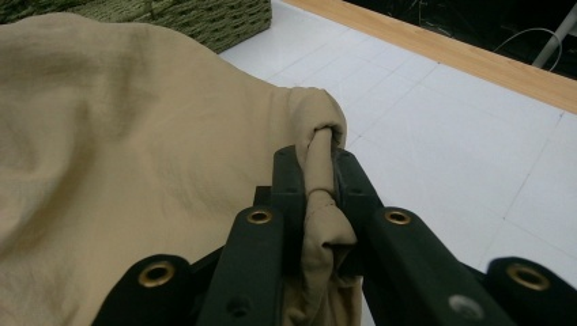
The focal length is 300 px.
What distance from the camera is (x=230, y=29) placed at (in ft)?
1.111

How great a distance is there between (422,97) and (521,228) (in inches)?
5.63

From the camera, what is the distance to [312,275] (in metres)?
0.075

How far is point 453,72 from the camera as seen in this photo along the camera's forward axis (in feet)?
1.016

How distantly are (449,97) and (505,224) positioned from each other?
0.136 m

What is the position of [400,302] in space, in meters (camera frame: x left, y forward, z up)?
(-0.022, 0.058, -0.027)

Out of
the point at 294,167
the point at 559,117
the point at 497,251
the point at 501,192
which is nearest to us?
the point at 294,167

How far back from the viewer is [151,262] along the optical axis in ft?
0.204

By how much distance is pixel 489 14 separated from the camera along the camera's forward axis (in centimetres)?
134.6

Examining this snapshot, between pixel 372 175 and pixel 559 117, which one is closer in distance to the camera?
pixel 372 175

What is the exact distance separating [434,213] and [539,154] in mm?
114

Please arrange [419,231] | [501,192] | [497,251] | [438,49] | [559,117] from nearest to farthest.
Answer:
[419,231]
[497,251]
[501,192]
[559,117]
[438,49]

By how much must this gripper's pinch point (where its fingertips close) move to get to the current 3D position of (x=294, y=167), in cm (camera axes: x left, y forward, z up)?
(0.7, -1.6, 0.7)

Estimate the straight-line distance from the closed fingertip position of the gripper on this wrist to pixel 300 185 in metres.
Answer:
0.027

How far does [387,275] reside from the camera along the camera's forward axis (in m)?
0.063

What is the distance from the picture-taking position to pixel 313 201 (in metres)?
0.083

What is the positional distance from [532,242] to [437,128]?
0.363 ft

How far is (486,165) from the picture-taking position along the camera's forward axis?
232 millimetres

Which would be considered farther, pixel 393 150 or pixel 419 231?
pixel 393 150

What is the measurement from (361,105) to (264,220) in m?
0.233

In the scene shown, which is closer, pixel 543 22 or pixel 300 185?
pixel 300 185

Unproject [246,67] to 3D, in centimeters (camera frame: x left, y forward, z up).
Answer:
(4.5, 32.7, 10.7)

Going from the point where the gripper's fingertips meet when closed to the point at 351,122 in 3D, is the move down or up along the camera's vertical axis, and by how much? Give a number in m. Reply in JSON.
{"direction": "up", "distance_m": 0.045}

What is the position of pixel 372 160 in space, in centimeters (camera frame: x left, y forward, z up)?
(-6.9, 23.9, 0.2)

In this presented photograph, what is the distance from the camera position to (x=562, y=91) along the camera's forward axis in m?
0.314

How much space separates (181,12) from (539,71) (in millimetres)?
401

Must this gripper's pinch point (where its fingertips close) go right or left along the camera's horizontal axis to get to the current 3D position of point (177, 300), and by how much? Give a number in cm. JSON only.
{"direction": "left", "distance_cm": 2.9}
